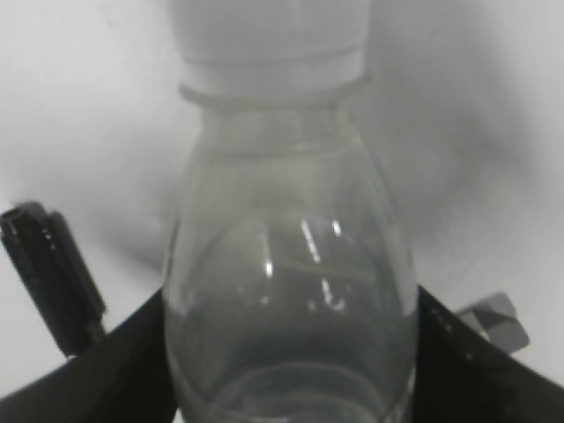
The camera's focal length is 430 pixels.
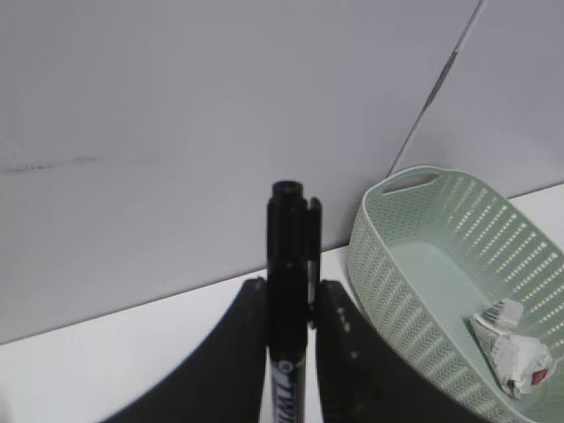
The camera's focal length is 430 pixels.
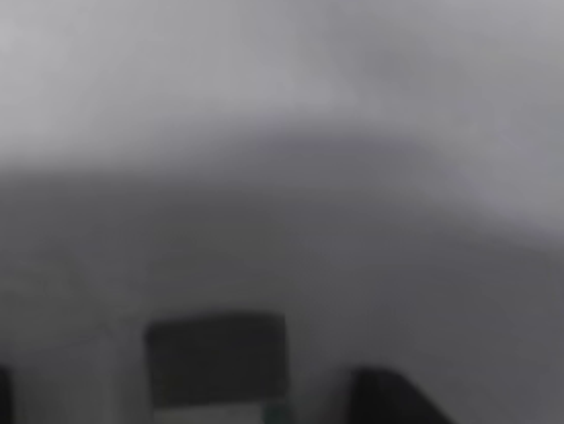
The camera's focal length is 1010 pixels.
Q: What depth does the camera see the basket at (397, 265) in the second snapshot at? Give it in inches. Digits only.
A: 12.2
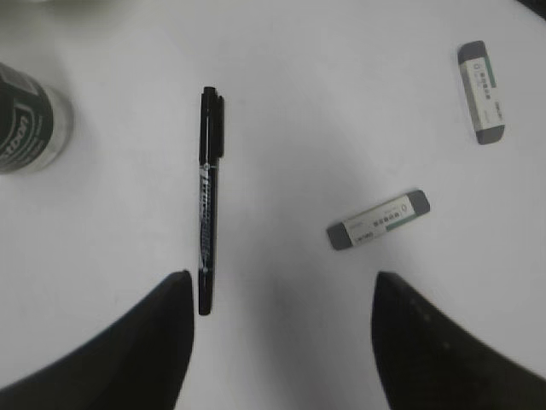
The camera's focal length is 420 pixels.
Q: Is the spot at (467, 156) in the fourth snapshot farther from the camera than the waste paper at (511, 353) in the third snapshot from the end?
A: No.
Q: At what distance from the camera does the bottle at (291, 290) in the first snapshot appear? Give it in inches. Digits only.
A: 5.2
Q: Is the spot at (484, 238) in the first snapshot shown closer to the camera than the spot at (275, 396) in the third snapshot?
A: No.
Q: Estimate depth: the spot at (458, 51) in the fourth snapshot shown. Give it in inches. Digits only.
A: 10.9
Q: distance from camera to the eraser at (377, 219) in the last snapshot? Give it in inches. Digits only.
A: 10.4
